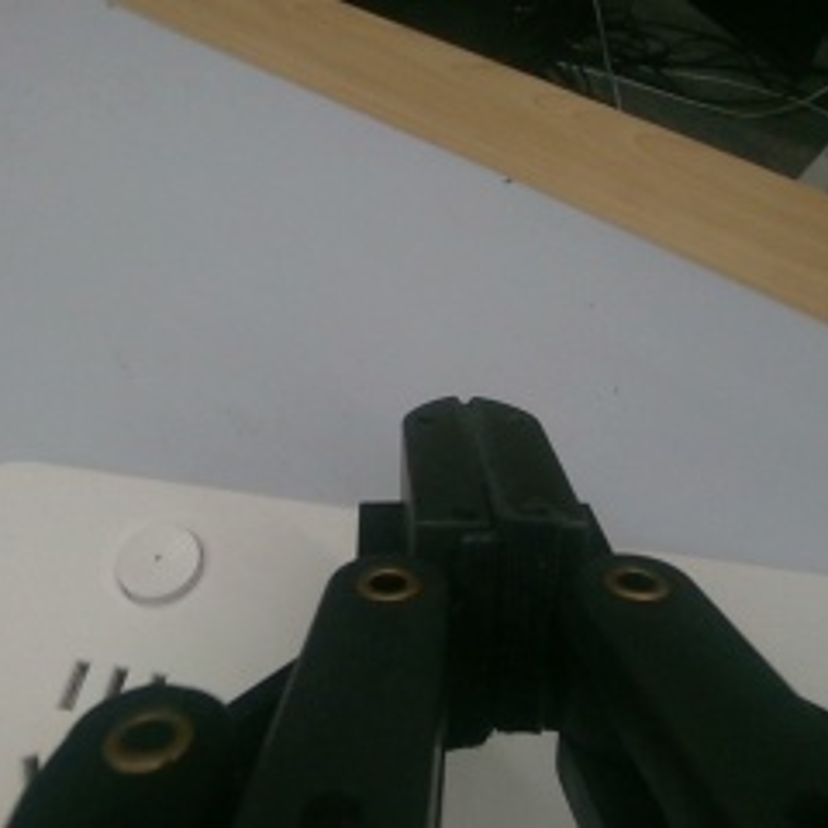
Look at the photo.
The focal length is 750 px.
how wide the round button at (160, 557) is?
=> ~14 millimetres
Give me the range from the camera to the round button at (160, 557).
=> ~131 millimetres
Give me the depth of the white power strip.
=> ~128 millimetres
